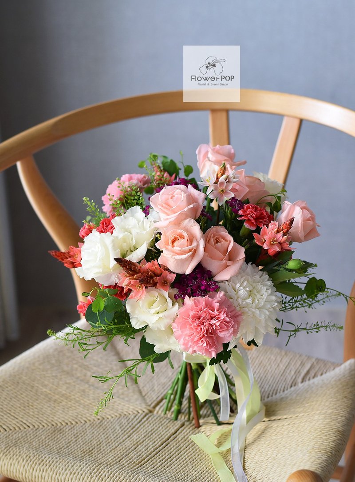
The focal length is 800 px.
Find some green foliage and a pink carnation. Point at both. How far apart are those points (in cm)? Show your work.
Green foliage: at (126, 376), depth ≈ 87.9 cm
Pink carnation: at (206, 323), depth ≈ 83.3 cm
Difference across the image ≈ 10.6 cm
Depth difference = 87.9 - 83.3 = 4.6 cm
Total distance = √(difference across the image² + depth difference²) = √(10.6² + 4.6²) = 11.6 cm
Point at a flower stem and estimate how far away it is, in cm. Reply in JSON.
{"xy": [193, 396], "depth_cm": 104.1}
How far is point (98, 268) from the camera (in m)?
0.862
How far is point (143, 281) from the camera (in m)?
0.842
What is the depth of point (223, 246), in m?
0.863
